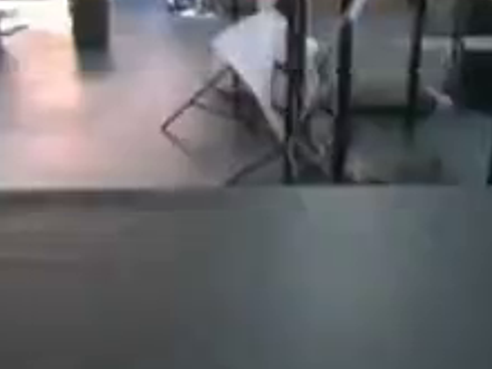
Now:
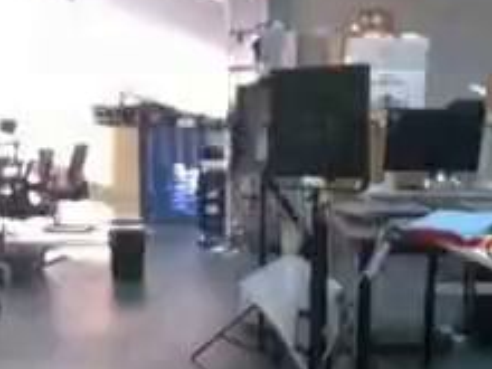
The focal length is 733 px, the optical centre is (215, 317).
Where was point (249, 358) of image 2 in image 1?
[223, 125]
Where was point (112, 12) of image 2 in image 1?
out of view
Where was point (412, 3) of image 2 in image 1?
out of view
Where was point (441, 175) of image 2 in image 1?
out of view
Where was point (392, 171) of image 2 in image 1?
out of view
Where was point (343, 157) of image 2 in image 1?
out of view
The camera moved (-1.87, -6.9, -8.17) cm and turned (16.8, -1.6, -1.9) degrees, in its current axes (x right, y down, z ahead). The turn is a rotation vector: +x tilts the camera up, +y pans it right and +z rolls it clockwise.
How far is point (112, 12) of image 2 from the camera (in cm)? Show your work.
Same point in image 1: out of view, so can't triangulate
Estimated depth ≈ 637.5 cm
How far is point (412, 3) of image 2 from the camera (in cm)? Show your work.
Same point in image 1: out of view, so can't triangulate
Estimated depth ≈ 657.6 cm
